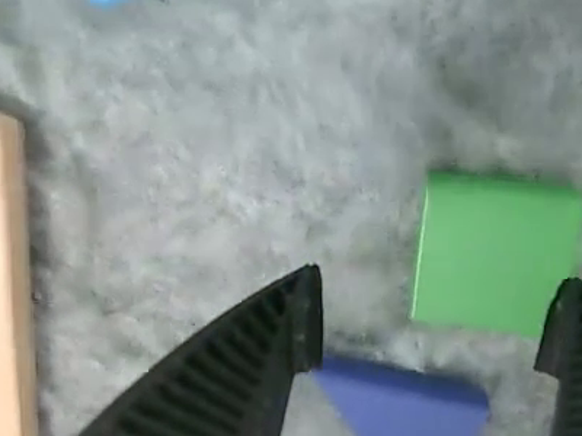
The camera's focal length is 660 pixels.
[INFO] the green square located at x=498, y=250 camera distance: 148 mm
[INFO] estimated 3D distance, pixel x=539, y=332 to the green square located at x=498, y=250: 24 mm
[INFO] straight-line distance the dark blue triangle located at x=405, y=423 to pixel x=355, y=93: 91 mm
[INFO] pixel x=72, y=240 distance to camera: 170 mm
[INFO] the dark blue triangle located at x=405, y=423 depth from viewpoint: 178 mm
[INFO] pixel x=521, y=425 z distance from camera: 183 mm
